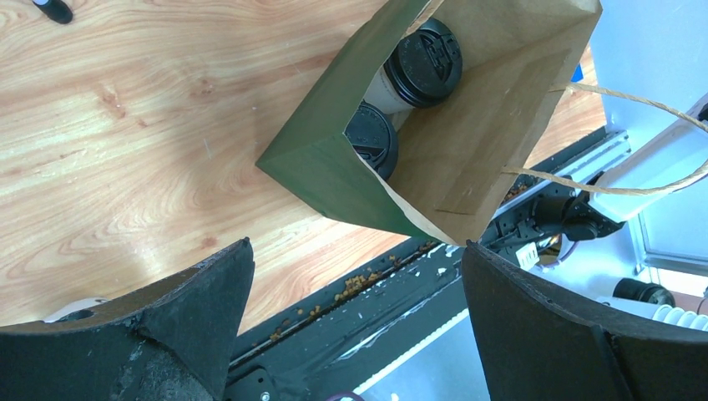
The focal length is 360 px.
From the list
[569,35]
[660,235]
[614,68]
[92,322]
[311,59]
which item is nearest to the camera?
[92,322]

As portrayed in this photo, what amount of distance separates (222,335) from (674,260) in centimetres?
95.9

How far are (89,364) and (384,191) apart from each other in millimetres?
159

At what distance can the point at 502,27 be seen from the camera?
32.2 cm

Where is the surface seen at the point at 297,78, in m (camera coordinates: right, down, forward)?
(-0.077, -0.153, 0.441)

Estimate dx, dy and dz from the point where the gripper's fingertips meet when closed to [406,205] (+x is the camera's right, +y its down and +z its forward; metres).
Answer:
(0.028, -0.016, 0.064)

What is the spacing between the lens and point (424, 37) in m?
0.35

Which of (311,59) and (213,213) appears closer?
(213,213)

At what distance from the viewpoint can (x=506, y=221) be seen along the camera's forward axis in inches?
23.67

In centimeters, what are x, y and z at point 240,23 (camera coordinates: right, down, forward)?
(-13.7, -20.5, 40.8)

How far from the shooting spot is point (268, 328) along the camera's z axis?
0.45 metres

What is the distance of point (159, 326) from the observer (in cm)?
7.7

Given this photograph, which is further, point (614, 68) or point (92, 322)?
point (614, 68)

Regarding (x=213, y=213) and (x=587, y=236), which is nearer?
(x=213, y=213)

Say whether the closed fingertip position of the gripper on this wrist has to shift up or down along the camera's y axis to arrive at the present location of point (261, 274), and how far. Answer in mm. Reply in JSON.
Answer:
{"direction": "down", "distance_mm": 67}

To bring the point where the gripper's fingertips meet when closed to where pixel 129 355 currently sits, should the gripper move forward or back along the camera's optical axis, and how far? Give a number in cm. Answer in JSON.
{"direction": "back", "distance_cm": 8.2}

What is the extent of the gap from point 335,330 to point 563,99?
57.1cm

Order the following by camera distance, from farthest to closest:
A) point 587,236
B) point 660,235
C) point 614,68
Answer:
point 660,235 → point 614,68 → point 587,236

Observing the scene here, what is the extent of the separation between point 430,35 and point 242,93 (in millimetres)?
217

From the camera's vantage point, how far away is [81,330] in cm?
5.7

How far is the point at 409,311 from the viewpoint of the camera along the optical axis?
0.53 meters

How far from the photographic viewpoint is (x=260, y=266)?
1.414ft

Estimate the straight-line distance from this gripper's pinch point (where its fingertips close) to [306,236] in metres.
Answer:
0.31

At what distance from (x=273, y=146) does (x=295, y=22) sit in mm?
169

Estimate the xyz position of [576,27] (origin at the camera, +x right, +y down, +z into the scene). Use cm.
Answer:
(16.8, -13.7, 27.7)

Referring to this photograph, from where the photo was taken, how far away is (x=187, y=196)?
393mm

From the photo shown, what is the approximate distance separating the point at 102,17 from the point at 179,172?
0.17m
